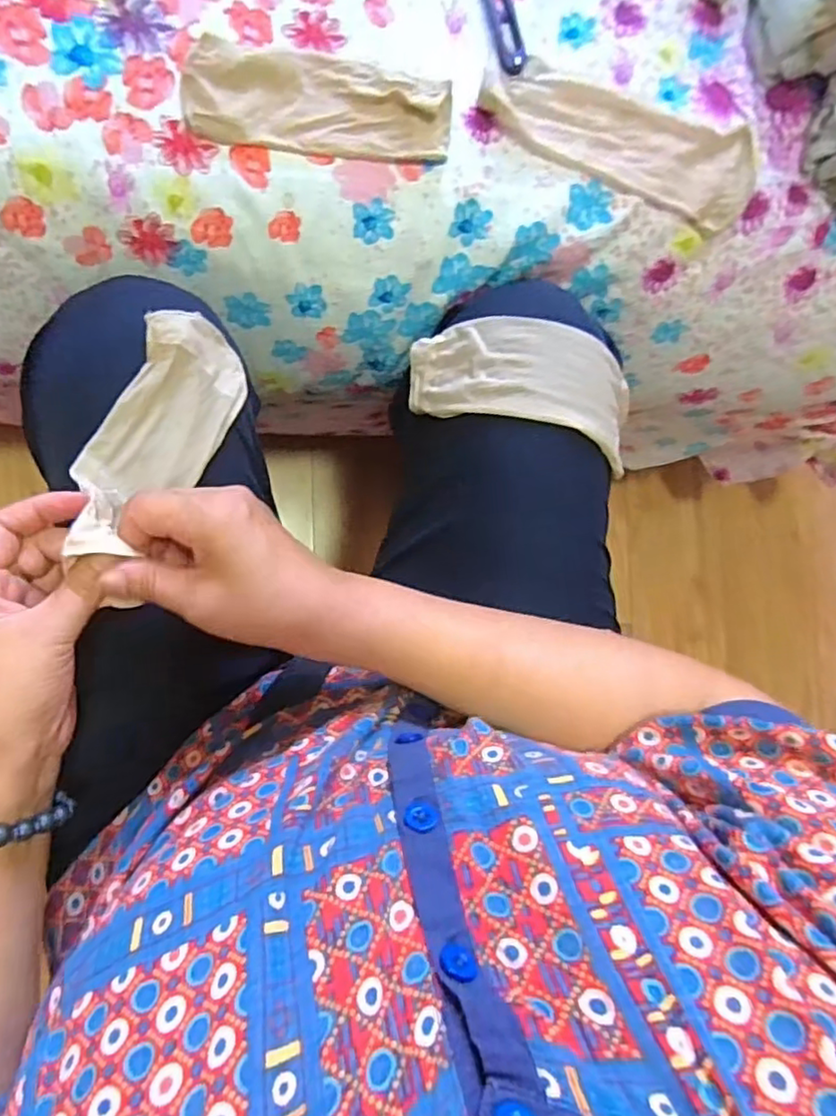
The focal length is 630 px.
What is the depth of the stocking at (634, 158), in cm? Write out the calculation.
Endpoints: (490, 71), (752, 195)
Physical size: about 20.7 cm
Size in pixels = sqrt((752 - 490)^2 + (195 - 71)^2) = 290 px
Distance from the camera = focal length * physical size / size in pixels = 630 * 20.7 / 290 = 45.0 cm
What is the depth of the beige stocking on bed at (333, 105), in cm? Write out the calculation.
Endpoints: (180, 82), (450, 129)
Physical size: about 18.3 cm
Size in pixels = sqrt((450 - 180)^2 + (129 - 82)^2) = 274 px
Distance from the camera = focal length * physical size / size in pixels = 630 * 18.3 / 274 = 42.1 cm
